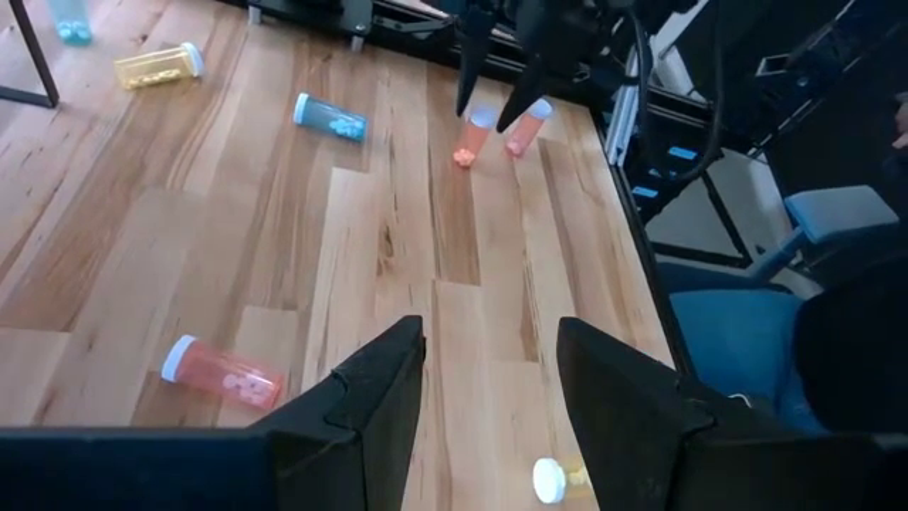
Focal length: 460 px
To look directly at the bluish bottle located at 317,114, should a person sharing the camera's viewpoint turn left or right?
left
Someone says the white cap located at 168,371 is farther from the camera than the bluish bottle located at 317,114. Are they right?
no
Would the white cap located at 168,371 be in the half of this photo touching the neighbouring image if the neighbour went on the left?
yes
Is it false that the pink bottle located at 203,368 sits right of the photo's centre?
yes
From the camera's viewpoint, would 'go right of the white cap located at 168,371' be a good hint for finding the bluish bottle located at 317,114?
yes
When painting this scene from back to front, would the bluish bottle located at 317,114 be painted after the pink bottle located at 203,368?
no
